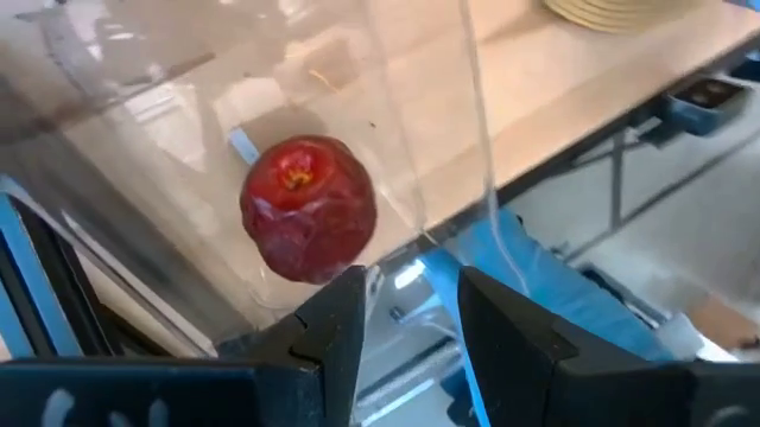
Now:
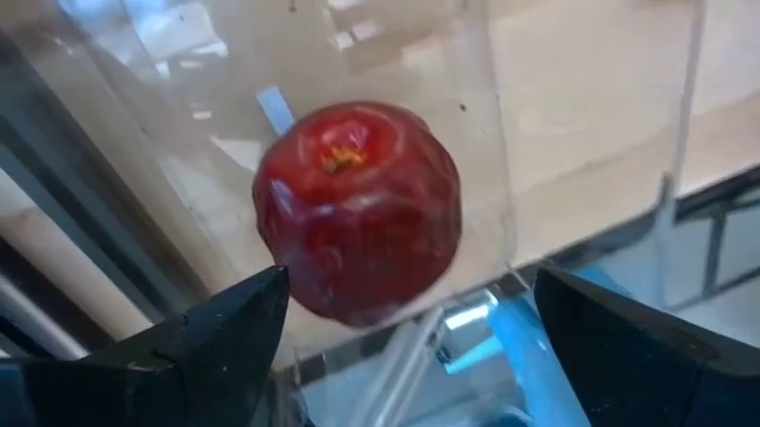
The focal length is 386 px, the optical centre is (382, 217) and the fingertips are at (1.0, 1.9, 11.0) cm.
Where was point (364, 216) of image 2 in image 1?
[316, 214]
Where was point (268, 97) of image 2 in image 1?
[235, 135]
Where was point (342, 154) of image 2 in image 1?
[296, 175]
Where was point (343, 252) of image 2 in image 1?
[305, 237]
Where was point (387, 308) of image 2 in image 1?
[337, 268]
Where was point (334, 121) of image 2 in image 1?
[288, 153]
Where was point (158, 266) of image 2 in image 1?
[169, 264]
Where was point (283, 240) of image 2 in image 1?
[267, 234]
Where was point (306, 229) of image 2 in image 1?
[282, 227]
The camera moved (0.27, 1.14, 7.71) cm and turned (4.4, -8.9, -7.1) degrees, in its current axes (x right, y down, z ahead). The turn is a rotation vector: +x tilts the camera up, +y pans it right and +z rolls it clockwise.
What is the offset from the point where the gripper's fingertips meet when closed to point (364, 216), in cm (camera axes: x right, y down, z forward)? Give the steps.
Match in image 1: (316, 214)
Lens distortion: small
Corrected for the turn = (316, 214) rotated by (-4.4, 8.9, 7.1) degrees = (375, 239)
Parallax in y = 239 − 216 = 23 px
Pixels from centre = 239 − 217 = 22 px
Depth = (focal length × move down − pixels from centre × move ahead) / parallax = (386 × 1.14 − 22 × 7.71) / 23 = (440.04 − 169.62) / 23 = 270.42 / 23 = 11.8 cm
Right of the camera = (x − centre x) × depth / focal length = (364 − 382) × 11.8 / 386 = -0.6 cm
Down from the camera = (y − centre y) × depth / focal length = (216 − 217) × 11.8 / 386 = 0.0 cm
From the fingertips = (right, down, depth) − fingertips = (-0.6, 0.0, 11.8) − (1.0, 1.9, 11.0) = (-1.6, -1.9, 0.8) cm
Between the fingers? maybe
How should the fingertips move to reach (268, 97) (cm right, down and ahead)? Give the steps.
Match in image 1: (235, 135)
Lens distortion: small
Corrected for the turn = (235, 135) rotated by (-4.4, 8.9, 7.1) degrees = (310, 155)
Parallax in y = 155 − 97 = 58 px
Pixels from centre = 155 − 217 = -62 px
Depth = (focal length × move down − pixels from centre × move ahead) / parallax = (386 × 1.14 − (-62) × 7.71) / 58 = (440.04 − (-478.02)) / 58 = 918.06 / 58 = 15.8 cm
Right of the camera = (x − centre x) × depth / focal length = (268 − 382) × 15.8 / 386 = -4.7 cm
Down from the camera = (y − centre y) × depth / focal length = (97 − 217) × 15.8 / 386 = -4.9 cm
From the fingertips = (right, down, depth) − fingertips = (-4.7, -4.9, 15.8) − (1.0, 1.9, 11.0) = (-5.7, -6.8, 4.8) cm
Between the fingers? no
